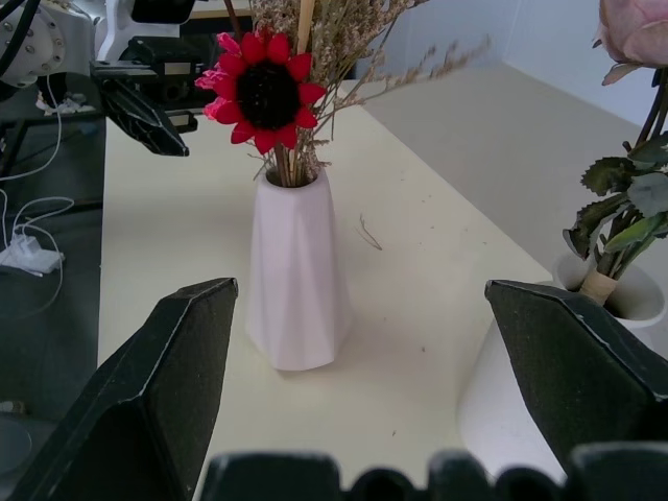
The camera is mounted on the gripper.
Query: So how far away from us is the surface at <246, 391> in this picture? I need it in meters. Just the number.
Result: 0.29
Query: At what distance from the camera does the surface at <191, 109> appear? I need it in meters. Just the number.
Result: 0.29
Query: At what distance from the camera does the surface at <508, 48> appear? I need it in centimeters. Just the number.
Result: 83
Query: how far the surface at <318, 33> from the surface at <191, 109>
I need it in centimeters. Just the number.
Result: 15
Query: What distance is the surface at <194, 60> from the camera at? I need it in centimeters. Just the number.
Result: 28
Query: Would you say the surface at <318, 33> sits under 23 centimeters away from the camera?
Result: yep
